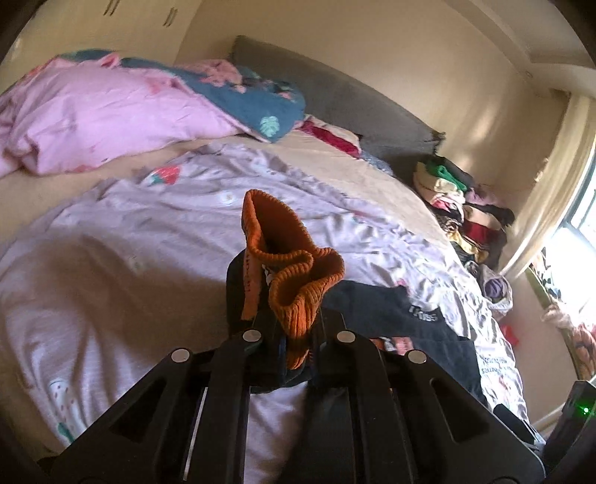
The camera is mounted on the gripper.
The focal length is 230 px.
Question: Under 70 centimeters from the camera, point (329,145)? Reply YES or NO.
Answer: NO

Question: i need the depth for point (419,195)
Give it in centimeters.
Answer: 169.5 centimeters

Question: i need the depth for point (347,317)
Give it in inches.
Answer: 12.3 inches

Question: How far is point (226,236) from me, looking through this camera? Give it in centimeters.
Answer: 34.3 centimeters

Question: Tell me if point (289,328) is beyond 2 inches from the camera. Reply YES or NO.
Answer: YES

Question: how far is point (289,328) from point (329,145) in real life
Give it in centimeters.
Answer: 159.5 centimeters

